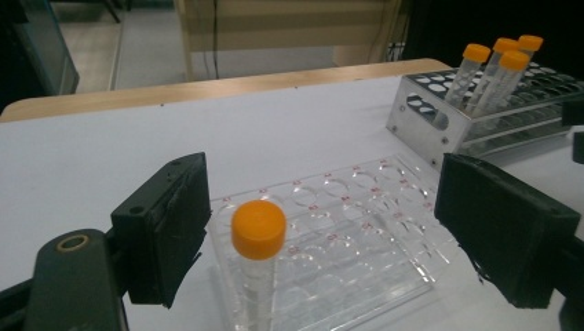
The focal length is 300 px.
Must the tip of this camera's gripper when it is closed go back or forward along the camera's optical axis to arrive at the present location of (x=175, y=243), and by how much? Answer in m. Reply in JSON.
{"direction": "back", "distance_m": 0.038}

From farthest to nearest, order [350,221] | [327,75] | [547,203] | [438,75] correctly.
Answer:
[327,75] > [438,75] > [350,221] > [547,203]

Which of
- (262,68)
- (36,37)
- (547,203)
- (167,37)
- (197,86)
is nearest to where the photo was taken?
(547,203)

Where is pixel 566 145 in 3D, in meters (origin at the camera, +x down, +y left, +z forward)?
(-0.027, -0.372, 0.401)

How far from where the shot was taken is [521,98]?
0.33m

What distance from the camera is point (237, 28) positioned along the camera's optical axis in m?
1.47

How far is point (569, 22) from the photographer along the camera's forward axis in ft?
2.85

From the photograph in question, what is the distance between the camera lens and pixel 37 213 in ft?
0.82

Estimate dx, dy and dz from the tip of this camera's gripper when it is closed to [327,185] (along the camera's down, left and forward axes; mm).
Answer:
(12, -14, 94)

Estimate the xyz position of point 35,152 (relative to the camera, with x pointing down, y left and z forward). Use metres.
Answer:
(-0.014, 0.267, 0.308)

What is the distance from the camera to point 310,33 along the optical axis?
5.273 feet

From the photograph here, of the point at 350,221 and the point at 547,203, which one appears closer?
the point at 547,203

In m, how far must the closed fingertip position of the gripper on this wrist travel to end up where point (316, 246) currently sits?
0.07

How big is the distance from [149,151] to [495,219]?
0.33m

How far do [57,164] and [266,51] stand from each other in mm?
2373

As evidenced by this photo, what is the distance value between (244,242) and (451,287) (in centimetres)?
19.7

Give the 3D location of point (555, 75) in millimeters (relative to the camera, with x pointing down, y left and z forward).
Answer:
(-121, -352, 396)

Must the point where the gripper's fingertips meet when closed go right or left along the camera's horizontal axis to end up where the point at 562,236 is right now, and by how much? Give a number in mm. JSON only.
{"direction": "right", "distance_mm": 47}

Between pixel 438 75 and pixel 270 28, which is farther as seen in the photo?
pixel 270 28

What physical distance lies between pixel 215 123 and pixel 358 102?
0.21 metres

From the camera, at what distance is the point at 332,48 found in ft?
8.46

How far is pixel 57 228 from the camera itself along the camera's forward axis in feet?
0.79

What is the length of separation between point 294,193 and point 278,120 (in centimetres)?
21.3

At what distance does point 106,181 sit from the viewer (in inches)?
11.24

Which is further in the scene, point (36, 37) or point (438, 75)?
point (36, 37)

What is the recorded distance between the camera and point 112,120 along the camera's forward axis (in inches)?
14.35

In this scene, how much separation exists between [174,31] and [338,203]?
3.15 metres
